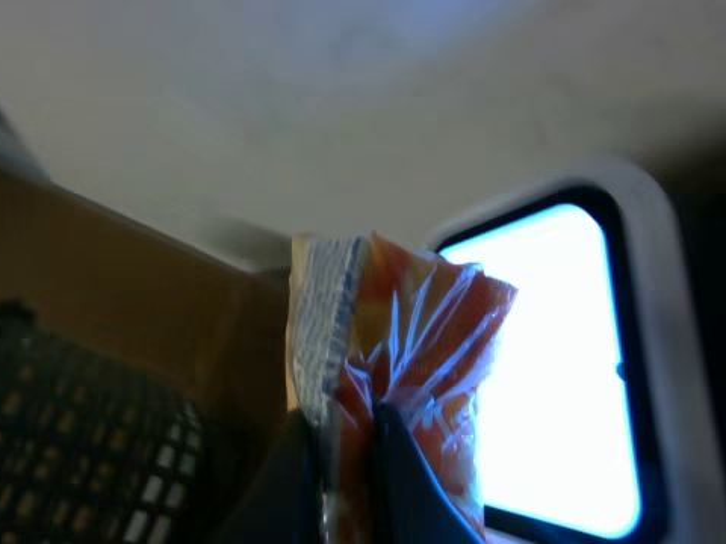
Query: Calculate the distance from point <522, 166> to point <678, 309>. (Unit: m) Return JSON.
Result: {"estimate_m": 0.11}
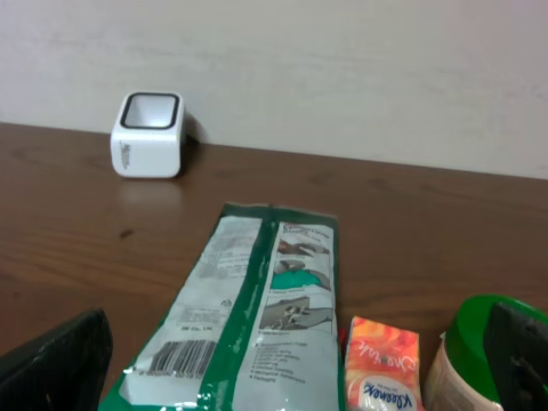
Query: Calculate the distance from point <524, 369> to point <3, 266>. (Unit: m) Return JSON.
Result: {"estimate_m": 0.41}
